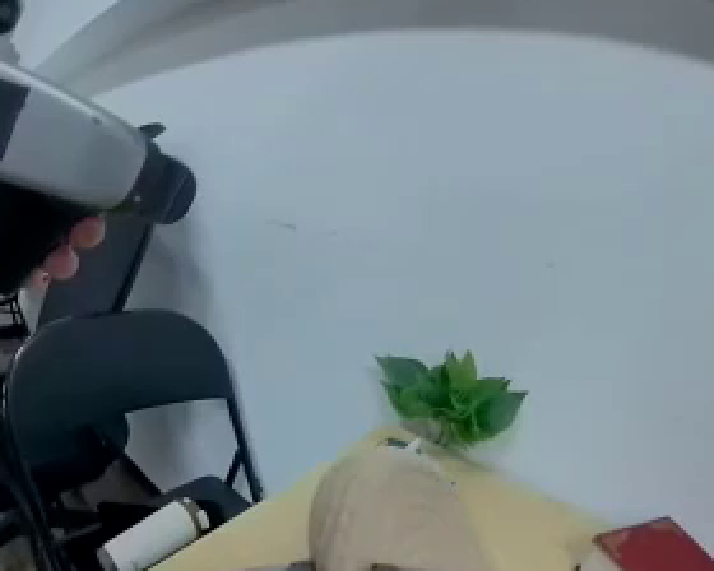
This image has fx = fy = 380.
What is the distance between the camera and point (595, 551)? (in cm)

It's about 30.2cm away.

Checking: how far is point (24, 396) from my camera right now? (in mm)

About 469mm.

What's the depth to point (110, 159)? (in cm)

Around 9.1cm.

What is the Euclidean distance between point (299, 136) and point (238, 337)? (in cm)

Just about 42.5cm.

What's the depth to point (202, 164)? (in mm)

867mm, roughly.

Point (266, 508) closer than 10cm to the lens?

no

